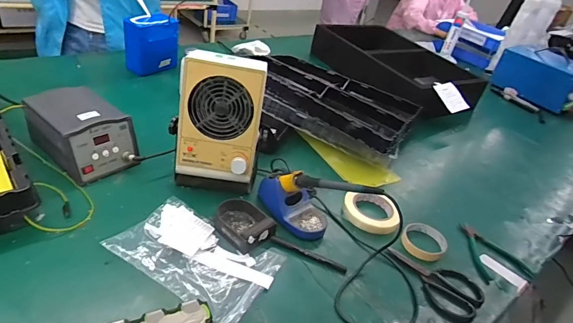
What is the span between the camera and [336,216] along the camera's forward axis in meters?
0.749

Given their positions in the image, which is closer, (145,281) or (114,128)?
(145,281)

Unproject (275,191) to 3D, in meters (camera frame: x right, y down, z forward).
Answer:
(-0.020, 0.056, 0.707)

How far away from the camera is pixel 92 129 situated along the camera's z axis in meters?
0.686

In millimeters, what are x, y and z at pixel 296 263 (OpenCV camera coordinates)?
(16, 167, 624)

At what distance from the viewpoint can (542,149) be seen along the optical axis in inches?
46.28

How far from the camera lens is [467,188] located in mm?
915

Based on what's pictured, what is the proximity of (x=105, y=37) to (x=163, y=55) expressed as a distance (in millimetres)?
276

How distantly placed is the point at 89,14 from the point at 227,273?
0.996m

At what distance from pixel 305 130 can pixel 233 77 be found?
0.990 feet

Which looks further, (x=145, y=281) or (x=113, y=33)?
(x=113, y=33)

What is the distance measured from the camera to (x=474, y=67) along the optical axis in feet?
5.475

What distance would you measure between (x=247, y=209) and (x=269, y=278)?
0.141 m

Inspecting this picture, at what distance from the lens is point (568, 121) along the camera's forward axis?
1.401m

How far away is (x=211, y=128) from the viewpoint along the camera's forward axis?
67.0 centimetres

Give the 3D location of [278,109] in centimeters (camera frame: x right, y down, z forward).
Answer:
(-1.8, -12.3, 90.0)

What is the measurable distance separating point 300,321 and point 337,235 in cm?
20.1

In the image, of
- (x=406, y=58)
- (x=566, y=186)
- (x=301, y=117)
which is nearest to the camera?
(x=301, y=117)

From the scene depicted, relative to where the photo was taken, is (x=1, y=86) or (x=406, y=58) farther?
(x=406, y=58)

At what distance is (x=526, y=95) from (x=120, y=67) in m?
1.487

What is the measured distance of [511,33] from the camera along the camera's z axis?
1.565 metres

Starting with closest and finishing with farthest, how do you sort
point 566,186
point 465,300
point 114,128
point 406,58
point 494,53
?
point 465,300
point 114,128
point 566,186
point 406,58
point 494,53

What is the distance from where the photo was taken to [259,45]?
132.2cm
